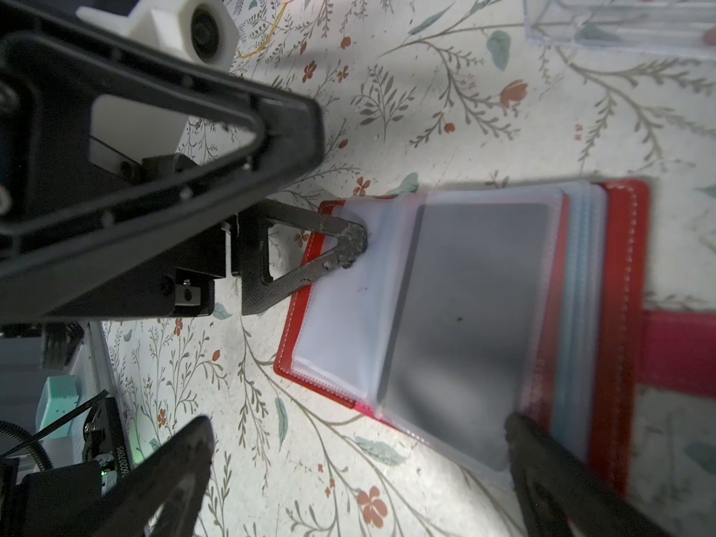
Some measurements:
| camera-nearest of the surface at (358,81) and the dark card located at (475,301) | dark card located at (475,301) |
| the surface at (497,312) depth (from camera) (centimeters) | 11 |
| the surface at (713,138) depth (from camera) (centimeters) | 9 |
